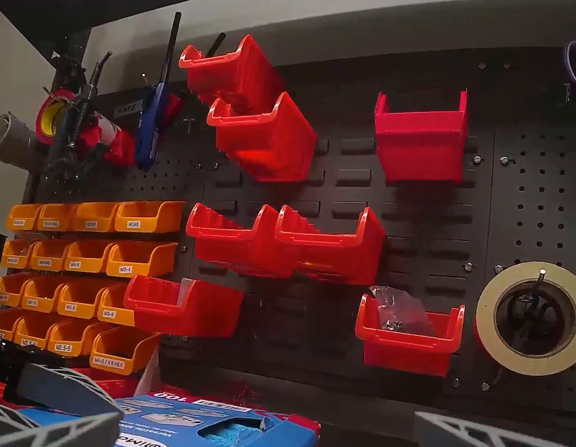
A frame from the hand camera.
the surface at x=257, y=125 depth from viewpoint: 22 inches
the surface at x=388, y=383 depth from viewpoint: 22 inches
the surface at x=296, y=388 depth from viewpoint: 24 inches
the surface at x=126, y=427 depth from viewpoint: 10 inches
